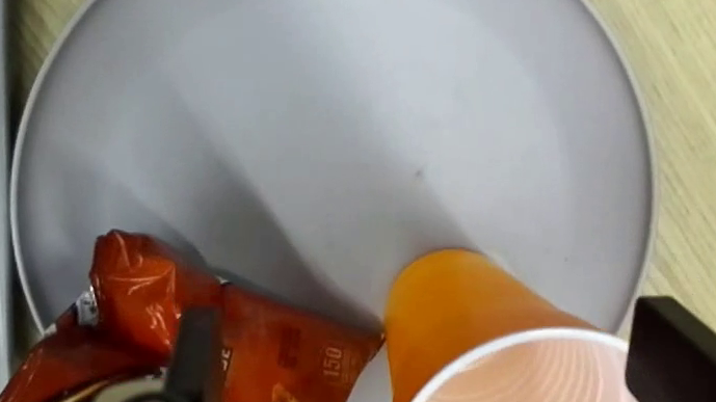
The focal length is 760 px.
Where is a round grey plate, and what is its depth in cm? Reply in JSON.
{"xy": [334, 96], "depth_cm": 31.0}
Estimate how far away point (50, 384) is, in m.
0.27
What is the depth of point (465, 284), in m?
0.28
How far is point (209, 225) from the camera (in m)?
0.33
